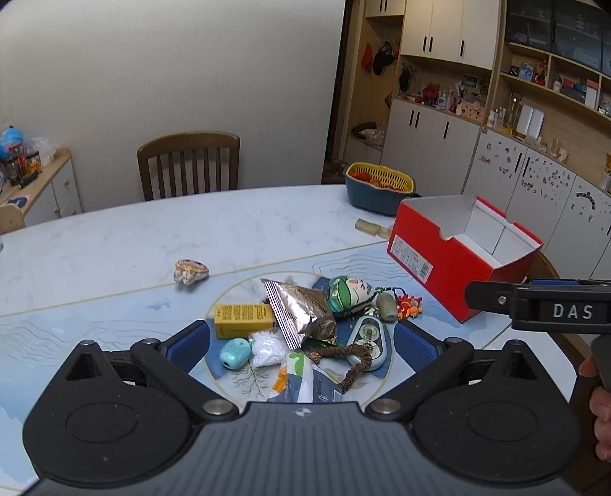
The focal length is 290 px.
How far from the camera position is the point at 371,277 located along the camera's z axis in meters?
0.466

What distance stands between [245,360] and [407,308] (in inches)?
9.43

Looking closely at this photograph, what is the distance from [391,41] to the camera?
95.05 inches

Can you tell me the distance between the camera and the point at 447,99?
2.123 metres

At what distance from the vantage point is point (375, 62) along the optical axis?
2615 mm

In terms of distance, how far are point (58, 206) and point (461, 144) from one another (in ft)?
8.129

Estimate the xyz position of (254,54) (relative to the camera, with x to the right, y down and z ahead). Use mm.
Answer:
(-213, -889, 1036)

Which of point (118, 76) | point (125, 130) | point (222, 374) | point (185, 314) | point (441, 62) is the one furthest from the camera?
point (441, 62)

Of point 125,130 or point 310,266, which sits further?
point 125,130

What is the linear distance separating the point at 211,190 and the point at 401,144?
1.912 metres

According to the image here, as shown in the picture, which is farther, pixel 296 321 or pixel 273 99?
pixel 273 99

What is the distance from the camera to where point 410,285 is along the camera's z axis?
456 millimetres

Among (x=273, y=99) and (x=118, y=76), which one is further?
(x=273, y=99)

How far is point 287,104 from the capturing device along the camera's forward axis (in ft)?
4.109

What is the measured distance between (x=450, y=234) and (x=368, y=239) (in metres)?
0.224

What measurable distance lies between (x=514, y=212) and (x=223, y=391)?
2088 mm

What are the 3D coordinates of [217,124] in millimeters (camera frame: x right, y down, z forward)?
(-384, -587, 1161)

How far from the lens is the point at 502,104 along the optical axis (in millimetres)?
1570

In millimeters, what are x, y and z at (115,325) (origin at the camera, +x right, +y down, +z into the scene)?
(-252, 97, 318)

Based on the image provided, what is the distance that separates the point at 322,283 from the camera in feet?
1.457

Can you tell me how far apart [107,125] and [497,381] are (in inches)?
53.13

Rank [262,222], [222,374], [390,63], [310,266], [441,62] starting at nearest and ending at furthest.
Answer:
1. [222,374]
2. [310,266]
3. [262,222]
4. [441,62]
5. [390,63]

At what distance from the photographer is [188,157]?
113.6cm
